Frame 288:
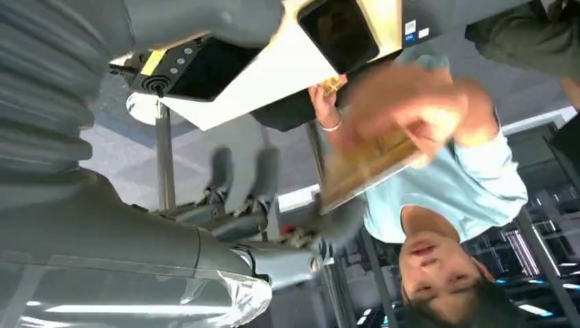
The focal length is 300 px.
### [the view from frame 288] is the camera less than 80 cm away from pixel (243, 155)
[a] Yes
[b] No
b

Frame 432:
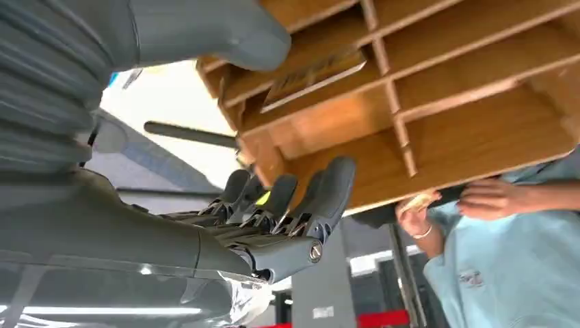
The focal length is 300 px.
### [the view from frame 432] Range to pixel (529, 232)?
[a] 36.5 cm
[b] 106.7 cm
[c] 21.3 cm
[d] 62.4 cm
d

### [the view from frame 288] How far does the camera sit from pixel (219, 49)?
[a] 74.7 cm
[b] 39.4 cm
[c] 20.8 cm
b

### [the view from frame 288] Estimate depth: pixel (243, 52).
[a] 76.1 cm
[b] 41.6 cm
b

